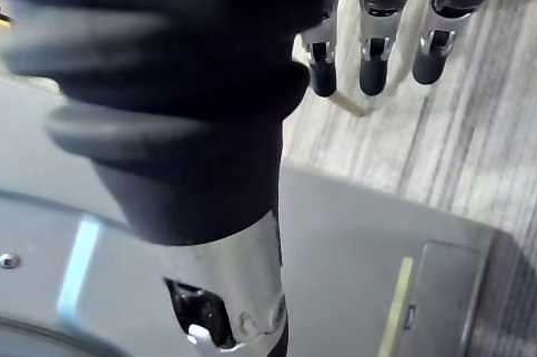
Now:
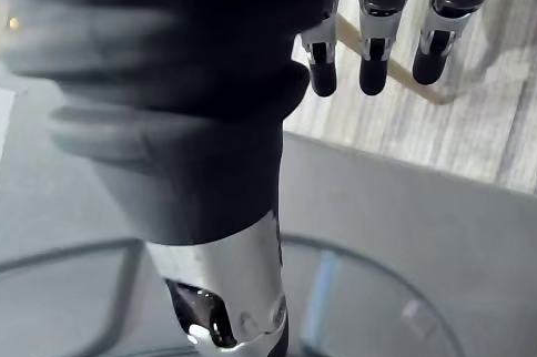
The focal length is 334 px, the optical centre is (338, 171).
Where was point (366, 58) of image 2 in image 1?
on the gripper
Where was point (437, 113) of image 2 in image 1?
[358, 125]
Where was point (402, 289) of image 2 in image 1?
hidden
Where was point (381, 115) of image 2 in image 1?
[313, 126]
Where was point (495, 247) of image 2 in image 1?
[316, 234]
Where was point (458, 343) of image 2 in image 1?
hidden
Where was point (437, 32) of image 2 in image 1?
on the gripper
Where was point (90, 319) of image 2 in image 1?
out of view
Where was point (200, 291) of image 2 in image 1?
on the gripper
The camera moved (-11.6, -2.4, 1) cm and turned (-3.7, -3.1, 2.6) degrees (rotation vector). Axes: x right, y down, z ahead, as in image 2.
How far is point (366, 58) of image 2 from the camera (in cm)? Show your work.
Match in image 1: it moves with the camera, so can't triangulate
Depth ~ 14.9 cm
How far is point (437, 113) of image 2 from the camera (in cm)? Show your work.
Match in image 1: (358, 125)
Lens distortion: small
Without the rotation = (358, 125) rotated by (3.7, 3.1, -2.6) degrees = (374, 101)
Disparity in x = 374 - 437 = -63 px
Pixels from centre = 374 - 338 = 36 px
Depth = (focal length * move right - pixels from centre * move ahead) / disparity = (334 * (-11.6) - 36 * 1) / (-63) = (-3874.4 - 36) / (-63) = -3910.4 / (-63) = 62.1 cm
